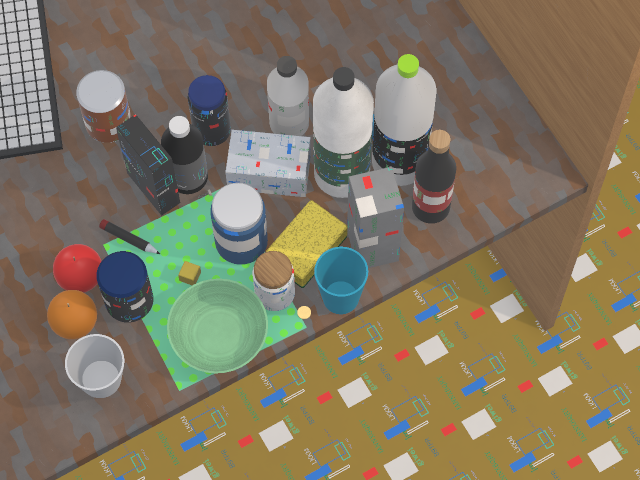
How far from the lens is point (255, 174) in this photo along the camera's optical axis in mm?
2613

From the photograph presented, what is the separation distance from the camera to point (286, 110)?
261.8 centimetres

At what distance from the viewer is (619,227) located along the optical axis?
10.964ft

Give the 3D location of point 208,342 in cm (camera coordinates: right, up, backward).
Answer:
(-16.7, -15.4, -257.0)

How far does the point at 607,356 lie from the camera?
3236 millimetres

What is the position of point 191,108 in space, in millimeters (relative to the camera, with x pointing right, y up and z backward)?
(-196, 200, -2607)

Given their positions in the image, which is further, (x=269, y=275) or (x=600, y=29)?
(x=269, y=275)

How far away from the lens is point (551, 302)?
313.4 cm

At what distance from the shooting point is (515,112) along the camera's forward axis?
8.945 ft

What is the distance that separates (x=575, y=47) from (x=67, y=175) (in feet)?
2.67

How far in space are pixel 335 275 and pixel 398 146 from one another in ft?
0.71

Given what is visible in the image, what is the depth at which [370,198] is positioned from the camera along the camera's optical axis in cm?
244.8

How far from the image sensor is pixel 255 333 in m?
2.56

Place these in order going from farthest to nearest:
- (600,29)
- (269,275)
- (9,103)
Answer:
(9,103)
(269,275)
(600,29)

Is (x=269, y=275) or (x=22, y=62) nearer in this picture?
(x=269, y=275)

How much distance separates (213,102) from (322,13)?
1.037 ft

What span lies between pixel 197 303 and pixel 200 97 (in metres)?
0.31
